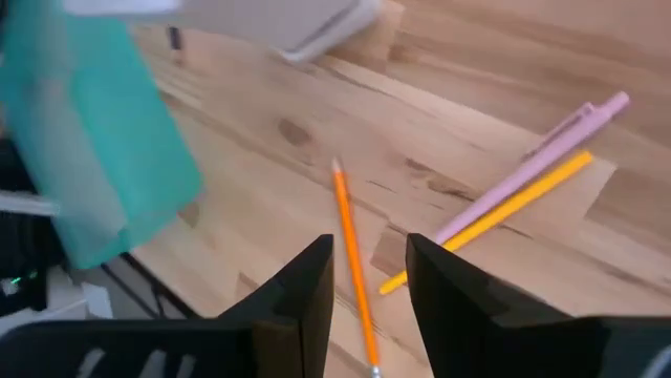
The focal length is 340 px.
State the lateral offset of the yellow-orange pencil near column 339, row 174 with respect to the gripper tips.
Left: 12 millimeters.

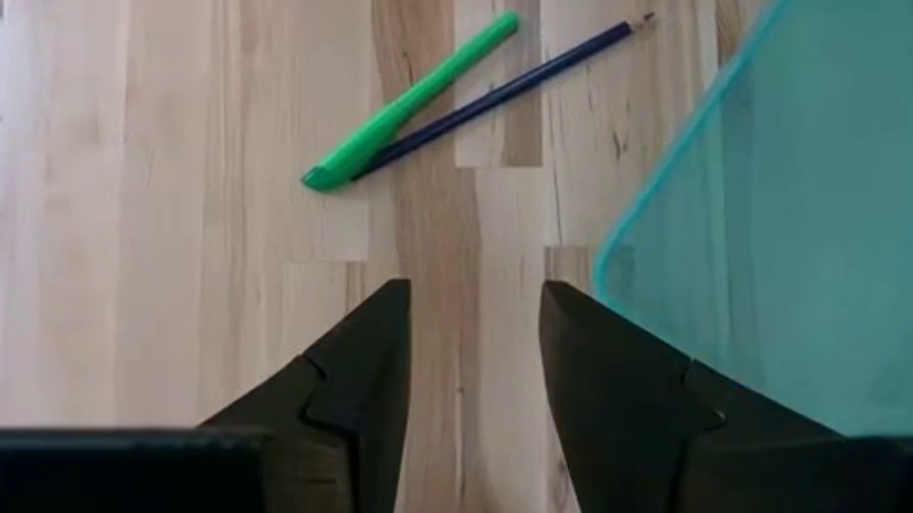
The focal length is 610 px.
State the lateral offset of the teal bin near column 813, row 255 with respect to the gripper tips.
Right: 173 millimeters.

